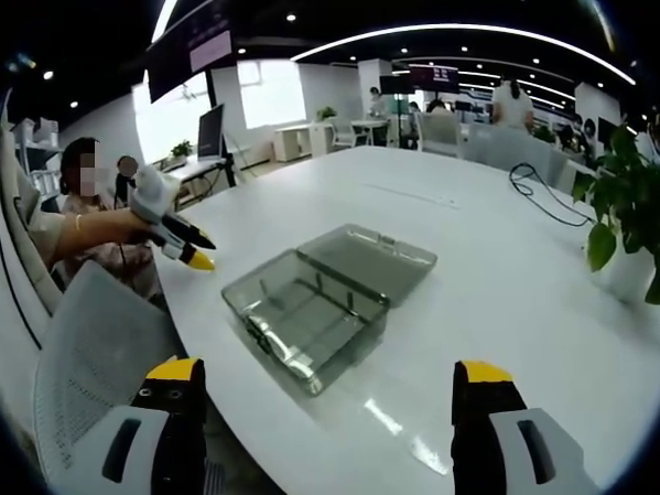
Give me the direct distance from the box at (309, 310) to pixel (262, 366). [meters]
0.09
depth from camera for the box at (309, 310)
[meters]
0.28
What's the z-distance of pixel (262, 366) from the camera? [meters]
0.22
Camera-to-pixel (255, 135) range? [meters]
4.44
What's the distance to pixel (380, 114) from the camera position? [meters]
3.62
